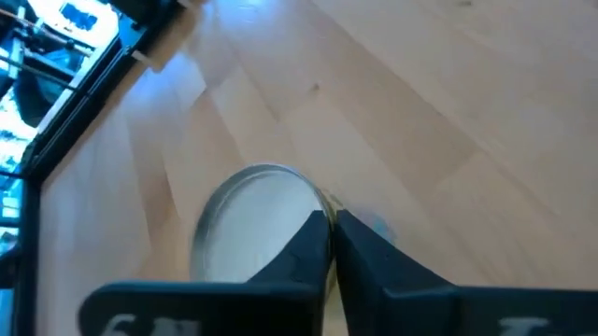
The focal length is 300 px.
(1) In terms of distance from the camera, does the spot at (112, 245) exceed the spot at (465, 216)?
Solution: yes
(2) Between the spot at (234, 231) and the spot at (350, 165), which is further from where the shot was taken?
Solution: The spot at (350, 165) is more distant.
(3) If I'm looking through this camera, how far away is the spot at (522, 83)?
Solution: Roughly 0.164 meters.
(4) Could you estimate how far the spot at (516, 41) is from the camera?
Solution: About 0.171 meters.
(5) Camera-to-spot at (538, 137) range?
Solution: I'd say 0.155 meters.
